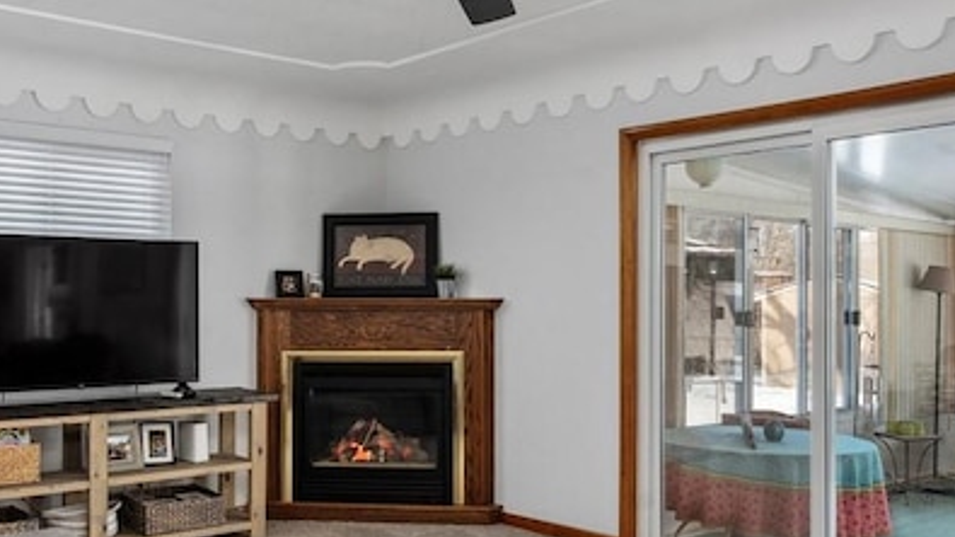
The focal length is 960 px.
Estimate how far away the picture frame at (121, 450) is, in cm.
454.3
